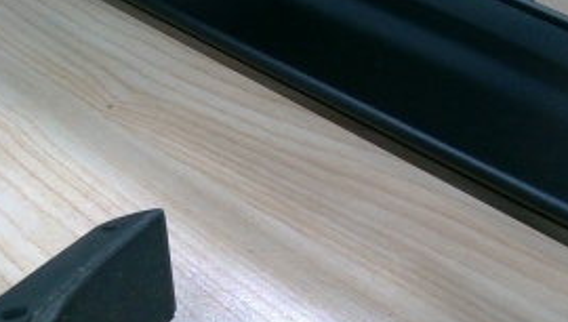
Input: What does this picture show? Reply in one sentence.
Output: It shows a close view of a pale wood-grain surface with a dark, smooth-edged object on one side and what is probably a dark gripper finger in the lower left corner.
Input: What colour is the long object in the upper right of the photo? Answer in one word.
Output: Black
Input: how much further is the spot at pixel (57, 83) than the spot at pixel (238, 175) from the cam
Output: approx. 1.4 inches
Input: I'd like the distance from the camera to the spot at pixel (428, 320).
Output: approx. 7.1 inches
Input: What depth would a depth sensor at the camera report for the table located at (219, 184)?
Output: approx. 8.9 inches
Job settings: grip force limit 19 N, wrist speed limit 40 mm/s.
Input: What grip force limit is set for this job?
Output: 19 N
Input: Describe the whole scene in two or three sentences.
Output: A light wooden surface with visible grain fills most of the view. A long, smooth black object with a raised edge runs diagonally across the upper right. A dark, angular piece, probably part of the gripper, pokes in at the lower left.
